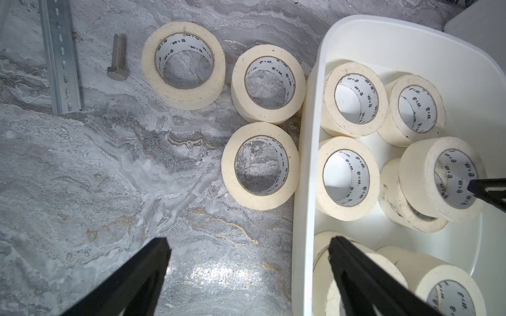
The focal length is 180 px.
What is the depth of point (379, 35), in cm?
26.8
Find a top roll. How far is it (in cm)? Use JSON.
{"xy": [178, 36], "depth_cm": 25.9}
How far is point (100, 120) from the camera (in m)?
0.256
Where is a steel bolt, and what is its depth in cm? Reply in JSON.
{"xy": [116, 73], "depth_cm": 24.8}
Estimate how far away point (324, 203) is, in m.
0.255
